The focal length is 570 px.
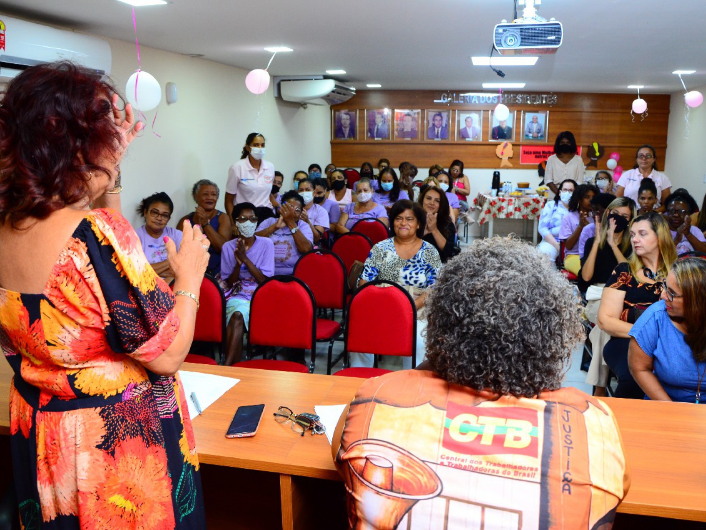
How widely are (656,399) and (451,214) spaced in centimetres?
442

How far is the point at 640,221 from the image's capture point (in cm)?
326

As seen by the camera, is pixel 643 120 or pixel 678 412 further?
pixel 643 120

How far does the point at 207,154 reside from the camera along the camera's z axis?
23.4ft

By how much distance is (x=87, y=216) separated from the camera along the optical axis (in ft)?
3.80

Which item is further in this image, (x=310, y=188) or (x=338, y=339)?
(x=310, y=188)

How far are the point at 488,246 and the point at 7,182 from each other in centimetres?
98

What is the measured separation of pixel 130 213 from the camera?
18.4ft

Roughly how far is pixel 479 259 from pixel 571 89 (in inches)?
439

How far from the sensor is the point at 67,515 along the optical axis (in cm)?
127

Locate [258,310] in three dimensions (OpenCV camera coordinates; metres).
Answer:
(-0.55, 0.27, 3.34)

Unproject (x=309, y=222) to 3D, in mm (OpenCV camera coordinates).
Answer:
(-433, -423, 5672)

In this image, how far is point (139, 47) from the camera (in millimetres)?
5956

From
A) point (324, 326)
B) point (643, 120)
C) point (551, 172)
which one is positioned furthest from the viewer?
point (643, 120)

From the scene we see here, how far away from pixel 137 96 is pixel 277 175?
448 cm

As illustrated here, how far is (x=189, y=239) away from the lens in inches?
55.5

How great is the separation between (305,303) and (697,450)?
2.08m

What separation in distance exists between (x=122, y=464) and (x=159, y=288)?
39 centimetres

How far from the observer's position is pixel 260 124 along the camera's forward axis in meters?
8.76

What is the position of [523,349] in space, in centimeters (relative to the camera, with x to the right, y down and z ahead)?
(33, 16, 110)

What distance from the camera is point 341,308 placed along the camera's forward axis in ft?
14.3

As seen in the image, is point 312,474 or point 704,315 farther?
point 704,315

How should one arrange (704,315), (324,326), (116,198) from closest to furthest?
(116,198) → (704,315) → (324,326)
